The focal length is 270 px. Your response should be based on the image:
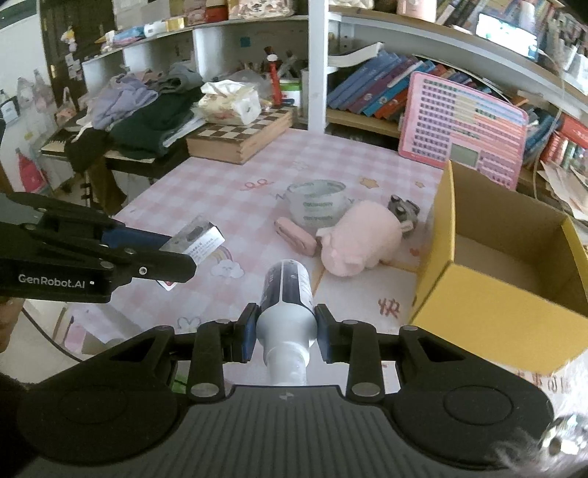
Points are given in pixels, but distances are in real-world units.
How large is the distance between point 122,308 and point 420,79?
2.345ft

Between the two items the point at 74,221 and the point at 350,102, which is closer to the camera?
the point at 74,221

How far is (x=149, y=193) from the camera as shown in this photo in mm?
474

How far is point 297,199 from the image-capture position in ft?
1.157

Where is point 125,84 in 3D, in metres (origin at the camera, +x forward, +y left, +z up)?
(0.563, 0.435, 0.441)

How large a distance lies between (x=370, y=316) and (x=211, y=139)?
0.452 meters

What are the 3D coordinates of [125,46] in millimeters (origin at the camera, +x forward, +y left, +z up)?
(716, 613, 766)

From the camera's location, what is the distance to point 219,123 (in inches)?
22.40

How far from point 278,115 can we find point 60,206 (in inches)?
22.48

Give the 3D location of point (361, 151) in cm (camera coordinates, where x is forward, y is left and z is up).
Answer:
(57.6, -17.3, 21.0)

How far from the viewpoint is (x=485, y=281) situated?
183 millimetres

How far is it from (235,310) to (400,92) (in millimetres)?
626

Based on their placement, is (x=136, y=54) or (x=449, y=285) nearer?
(x=449, y=285)

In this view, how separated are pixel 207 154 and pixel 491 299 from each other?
0.556 metres

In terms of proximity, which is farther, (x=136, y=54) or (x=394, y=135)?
(x=136, y=54)

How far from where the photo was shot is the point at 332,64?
54.6 cm

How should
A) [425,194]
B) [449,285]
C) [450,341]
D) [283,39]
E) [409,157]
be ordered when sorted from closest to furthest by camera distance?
[449,285], [450,341], [425,194], [409,157], [283,39]

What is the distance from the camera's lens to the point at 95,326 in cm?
27.5

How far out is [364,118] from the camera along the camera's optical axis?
2.083ft

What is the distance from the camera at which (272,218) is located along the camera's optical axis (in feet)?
1.345

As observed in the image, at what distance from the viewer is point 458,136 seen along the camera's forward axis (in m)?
0.496

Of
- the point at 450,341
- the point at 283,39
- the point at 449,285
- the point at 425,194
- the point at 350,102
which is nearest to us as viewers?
the point at 449,285

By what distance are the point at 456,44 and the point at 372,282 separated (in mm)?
631
